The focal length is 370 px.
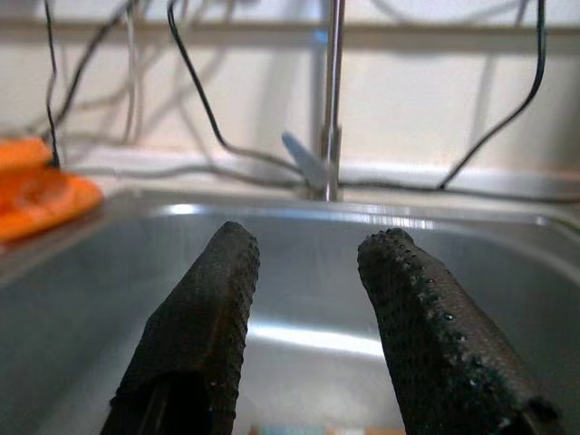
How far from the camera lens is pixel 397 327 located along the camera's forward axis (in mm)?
77

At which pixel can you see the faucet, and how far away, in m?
(330, 136), 0.416 m

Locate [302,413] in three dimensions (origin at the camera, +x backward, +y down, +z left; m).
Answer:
(-0.372, 0.209, -0.014)

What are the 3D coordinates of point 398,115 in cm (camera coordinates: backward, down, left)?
(-45.0, -12.1, -13.7)

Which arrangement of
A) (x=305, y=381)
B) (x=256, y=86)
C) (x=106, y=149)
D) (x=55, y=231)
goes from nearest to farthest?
1. (x=55, y=231)
2. (x=305, y=381)
3. (x=256, y=86)
4. (x=106, y=149)

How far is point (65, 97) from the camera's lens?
0.49 metres

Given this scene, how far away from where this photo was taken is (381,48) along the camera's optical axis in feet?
1.39

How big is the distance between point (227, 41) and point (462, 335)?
46.6cm

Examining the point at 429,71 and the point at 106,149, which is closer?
the point at 429,71

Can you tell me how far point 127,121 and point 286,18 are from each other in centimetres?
26.6

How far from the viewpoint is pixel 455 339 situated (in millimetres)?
60

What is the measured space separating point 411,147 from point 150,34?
359 mm

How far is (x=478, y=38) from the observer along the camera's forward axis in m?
0.40

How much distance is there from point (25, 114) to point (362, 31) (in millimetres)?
480

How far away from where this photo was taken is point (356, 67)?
0.43m

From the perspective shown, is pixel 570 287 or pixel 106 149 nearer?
pixel 570 287

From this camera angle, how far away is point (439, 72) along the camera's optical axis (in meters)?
0.42

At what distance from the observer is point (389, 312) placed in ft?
0.28
